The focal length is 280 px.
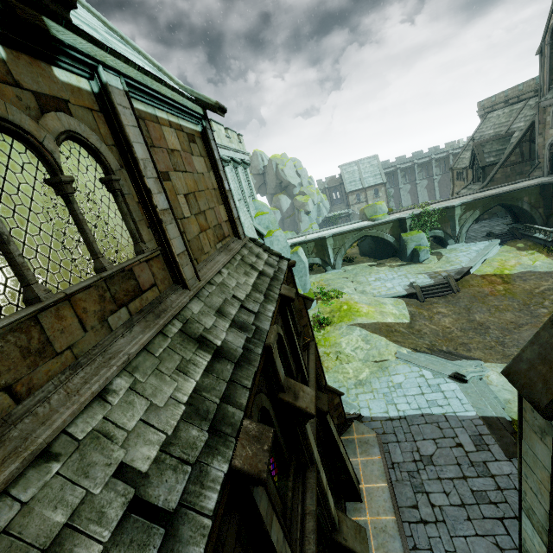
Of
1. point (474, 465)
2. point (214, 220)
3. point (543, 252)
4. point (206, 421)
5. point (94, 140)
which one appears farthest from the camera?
point (543, 252)

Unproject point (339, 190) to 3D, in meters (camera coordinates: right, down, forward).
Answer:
(15.19, -20.85, 67.06)

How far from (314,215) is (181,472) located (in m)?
63.6

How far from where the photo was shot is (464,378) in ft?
47.8

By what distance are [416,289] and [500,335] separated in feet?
24.8

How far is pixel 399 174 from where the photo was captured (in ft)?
209

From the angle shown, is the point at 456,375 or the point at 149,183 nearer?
the point at 149,183

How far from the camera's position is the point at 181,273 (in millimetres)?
5305

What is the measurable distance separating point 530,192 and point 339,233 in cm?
2042

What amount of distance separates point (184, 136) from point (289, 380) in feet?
21.8

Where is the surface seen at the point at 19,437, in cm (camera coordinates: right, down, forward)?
(-220, 138, 237)

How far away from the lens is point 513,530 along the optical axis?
351 inches

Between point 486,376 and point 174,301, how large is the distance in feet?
58.4

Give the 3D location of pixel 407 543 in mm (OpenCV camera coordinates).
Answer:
(4409, 8978, 9312)

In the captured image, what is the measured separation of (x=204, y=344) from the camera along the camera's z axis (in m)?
4.57

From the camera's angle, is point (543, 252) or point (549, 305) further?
point (543, 252)

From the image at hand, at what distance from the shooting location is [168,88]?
6.25 m

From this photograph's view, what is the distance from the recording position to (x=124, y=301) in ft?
13.1

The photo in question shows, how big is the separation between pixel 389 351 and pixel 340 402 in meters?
6.87

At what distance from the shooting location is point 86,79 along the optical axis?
4199 mm

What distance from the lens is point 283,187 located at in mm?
64000

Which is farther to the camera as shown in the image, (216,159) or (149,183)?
(216,159)

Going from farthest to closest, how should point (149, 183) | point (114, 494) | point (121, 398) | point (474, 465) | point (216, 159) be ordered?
point (474, 465) → point (216, 159) → point (149, 183) → point (121, 398) → point (114, 494)
